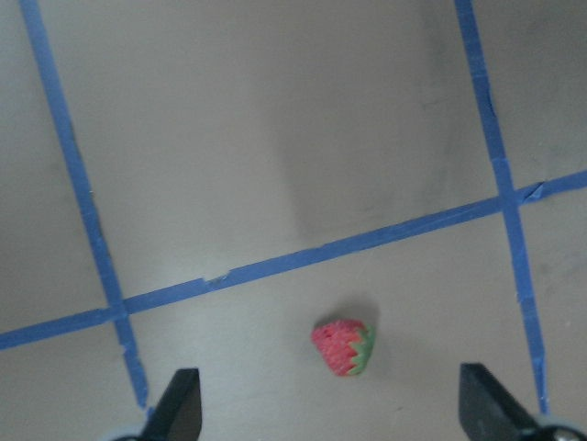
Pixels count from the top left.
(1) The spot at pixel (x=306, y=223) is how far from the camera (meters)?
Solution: 0.255m.
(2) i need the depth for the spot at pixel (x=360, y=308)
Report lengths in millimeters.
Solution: 262mm.
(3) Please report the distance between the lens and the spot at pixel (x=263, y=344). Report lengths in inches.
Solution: 10.3in.
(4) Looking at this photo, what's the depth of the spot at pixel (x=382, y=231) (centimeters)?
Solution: 25.7cm.
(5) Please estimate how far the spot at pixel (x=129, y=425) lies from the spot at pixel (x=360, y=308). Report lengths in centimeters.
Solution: 16.0cm.
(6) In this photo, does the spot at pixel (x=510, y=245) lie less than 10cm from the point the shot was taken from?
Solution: No.
